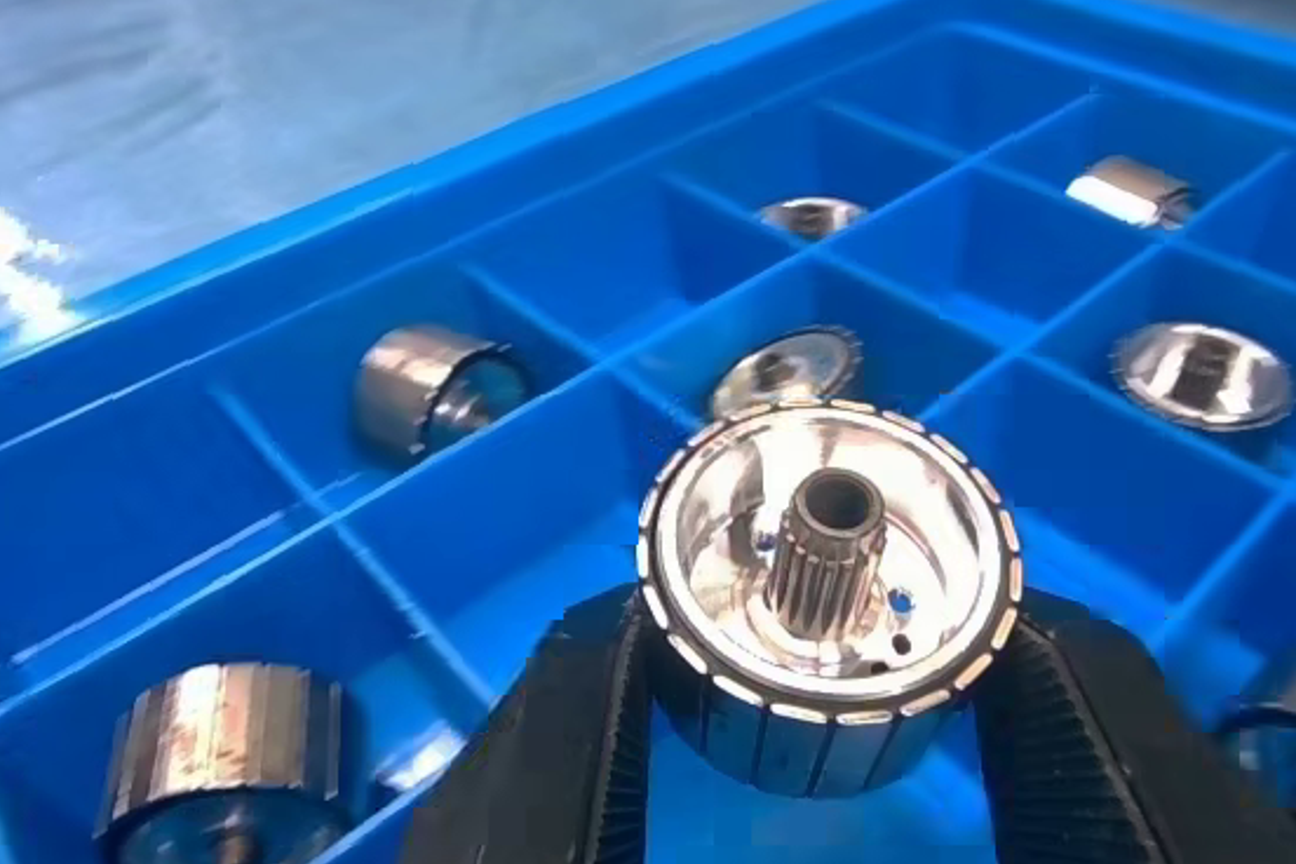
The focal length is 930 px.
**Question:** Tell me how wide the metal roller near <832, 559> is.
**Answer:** ~3.5 cm.

